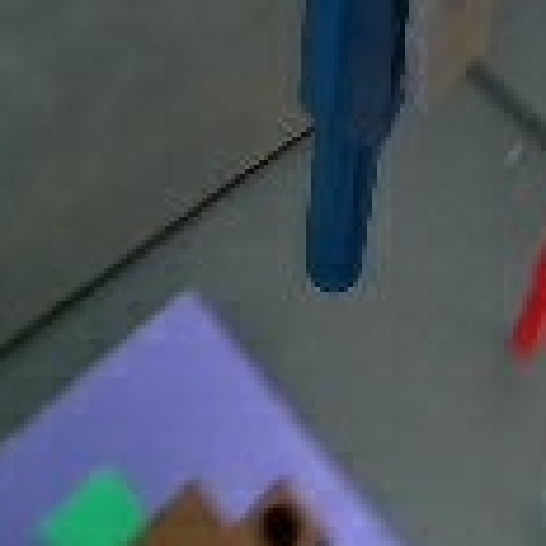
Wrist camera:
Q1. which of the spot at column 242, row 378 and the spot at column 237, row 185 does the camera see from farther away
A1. spot at column 237, row 185

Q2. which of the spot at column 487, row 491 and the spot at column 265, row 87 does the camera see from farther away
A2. spot at column 265, row 87

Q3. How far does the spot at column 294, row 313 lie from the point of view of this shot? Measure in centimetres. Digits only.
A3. 49.8

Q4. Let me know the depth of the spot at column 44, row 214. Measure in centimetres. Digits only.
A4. 46.0

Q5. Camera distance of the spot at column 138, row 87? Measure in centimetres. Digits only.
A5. 49.3

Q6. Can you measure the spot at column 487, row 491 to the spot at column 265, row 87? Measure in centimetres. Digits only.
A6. 26.8

